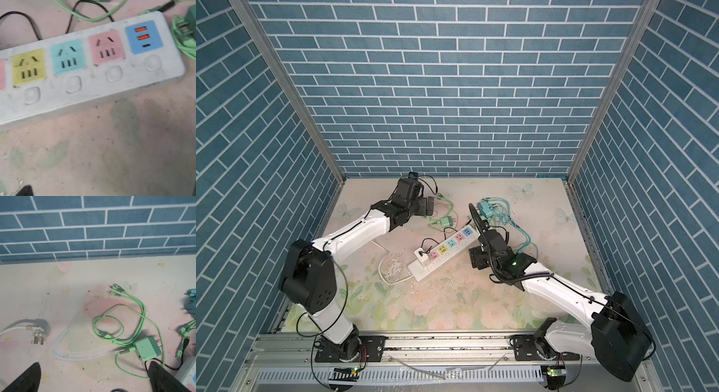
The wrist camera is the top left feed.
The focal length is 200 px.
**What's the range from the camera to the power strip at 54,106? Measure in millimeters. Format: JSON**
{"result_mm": 201}

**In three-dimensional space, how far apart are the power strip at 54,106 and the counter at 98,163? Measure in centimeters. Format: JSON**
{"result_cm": 7.0}

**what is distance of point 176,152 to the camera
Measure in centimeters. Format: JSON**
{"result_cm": 20.8}

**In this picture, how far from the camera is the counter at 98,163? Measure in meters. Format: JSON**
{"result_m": 0.213}

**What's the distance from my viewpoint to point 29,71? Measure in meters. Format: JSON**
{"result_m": 0.214}

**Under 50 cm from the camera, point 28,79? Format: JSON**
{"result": true}

